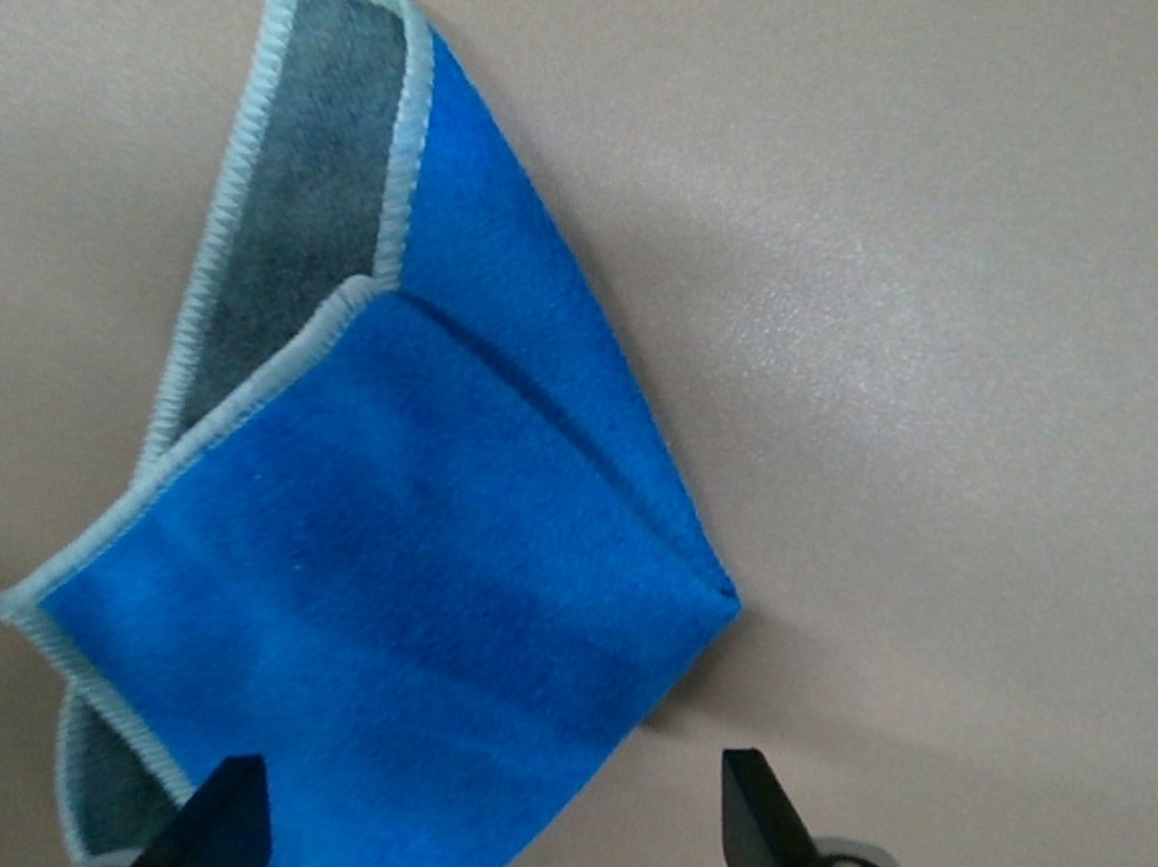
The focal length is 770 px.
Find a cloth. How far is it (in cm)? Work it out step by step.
Pixel: (407, 600)
Edges: (157, 402), (700, 651)
Size in the image = sqrt((700 - 157)^2 + (651 - 402)^2) = 597 px
Physical size ≈ 13.4 cm
Distance = focal length * physical size / size in the image = 770 * 13.4 / 597 = 17.3 cm
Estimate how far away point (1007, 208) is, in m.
0.149
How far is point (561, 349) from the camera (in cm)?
15.9
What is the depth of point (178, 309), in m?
0.169
